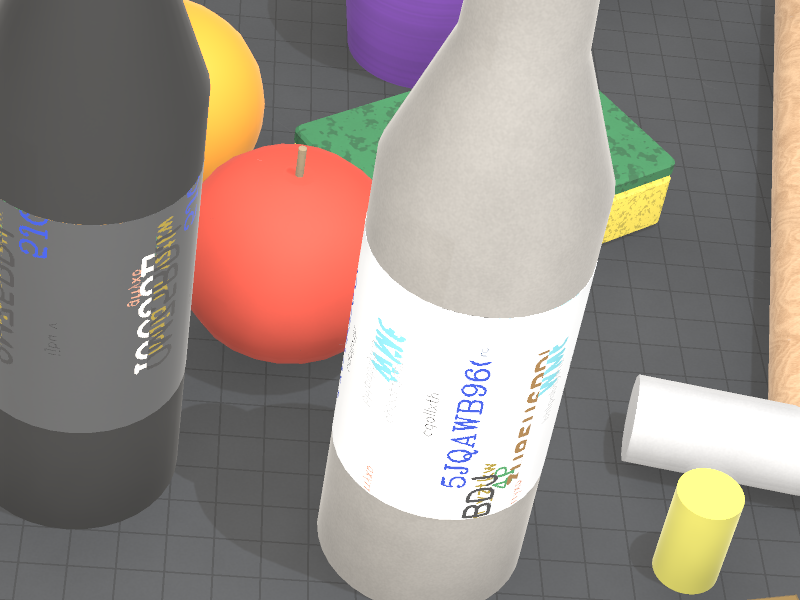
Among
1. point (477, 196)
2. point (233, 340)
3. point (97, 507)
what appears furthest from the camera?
point (233, 340)

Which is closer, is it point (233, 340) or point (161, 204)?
point (161, 204)

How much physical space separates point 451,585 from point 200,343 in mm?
125

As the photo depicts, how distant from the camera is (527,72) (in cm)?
48.1

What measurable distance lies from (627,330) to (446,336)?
0.181 meters

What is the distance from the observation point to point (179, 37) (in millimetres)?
508

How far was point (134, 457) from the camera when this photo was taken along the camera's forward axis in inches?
23.04

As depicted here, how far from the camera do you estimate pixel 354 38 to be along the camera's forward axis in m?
0.771

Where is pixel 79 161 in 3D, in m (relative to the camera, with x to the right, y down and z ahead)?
(-0.077, -0.033, 0.505)

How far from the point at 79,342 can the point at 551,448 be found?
167 millimetres

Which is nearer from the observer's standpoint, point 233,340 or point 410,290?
point 410,290

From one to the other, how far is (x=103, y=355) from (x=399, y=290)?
0.086m

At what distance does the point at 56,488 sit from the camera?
585mm

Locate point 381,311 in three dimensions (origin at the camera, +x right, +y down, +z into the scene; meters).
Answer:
(-0.005, 0.003, 0.529)

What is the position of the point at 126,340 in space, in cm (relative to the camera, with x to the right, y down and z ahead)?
(-7.2, 1.1, 55.1)

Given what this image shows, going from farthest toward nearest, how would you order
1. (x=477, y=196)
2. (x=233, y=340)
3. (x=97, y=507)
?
(x=233, y=340)
(x=97, y=507)
(x=477, y=196)

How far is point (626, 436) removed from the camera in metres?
0.641

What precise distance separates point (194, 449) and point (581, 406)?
4.88 inches

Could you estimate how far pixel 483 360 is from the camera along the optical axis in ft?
1.718

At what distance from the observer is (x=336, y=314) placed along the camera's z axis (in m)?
0.622

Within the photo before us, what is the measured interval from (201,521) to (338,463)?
0.053m

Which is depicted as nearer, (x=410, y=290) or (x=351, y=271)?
(x=410, y=290)

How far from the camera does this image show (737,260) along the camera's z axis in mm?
723
